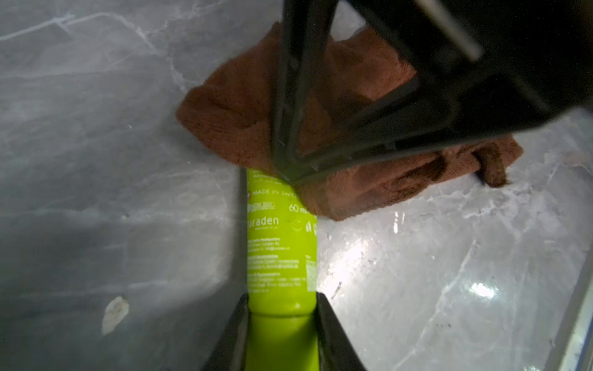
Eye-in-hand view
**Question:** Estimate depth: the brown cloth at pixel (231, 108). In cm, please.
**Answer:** 9.3 cm

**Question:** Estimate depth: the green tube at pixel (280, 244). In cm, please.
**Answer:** 8.8 cm

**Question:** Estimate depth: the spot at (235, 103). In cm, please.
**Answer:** 9.2 cm

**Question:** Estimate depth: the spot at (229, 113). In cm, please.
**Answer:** 9.2 cm

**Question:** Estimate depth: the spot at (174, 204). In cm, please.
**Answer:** 10.1 cm

